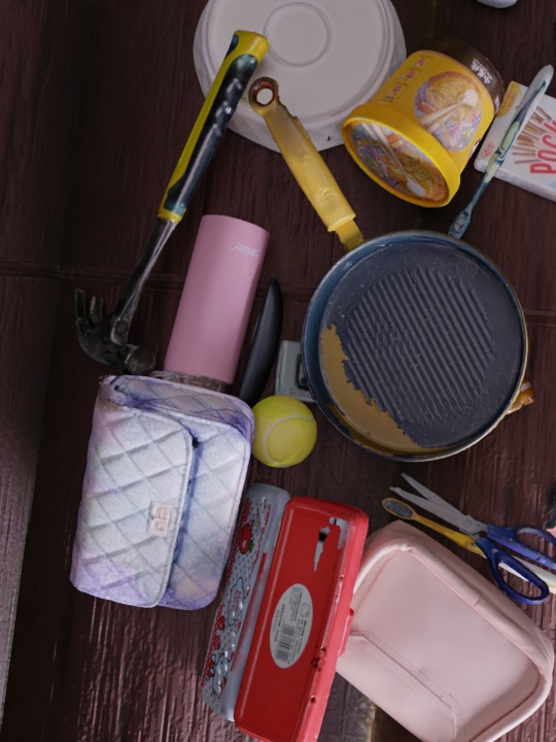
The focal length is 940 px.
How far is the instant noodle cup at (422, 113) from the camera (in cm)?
85.7
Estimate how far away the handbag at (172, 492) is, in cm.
80.3
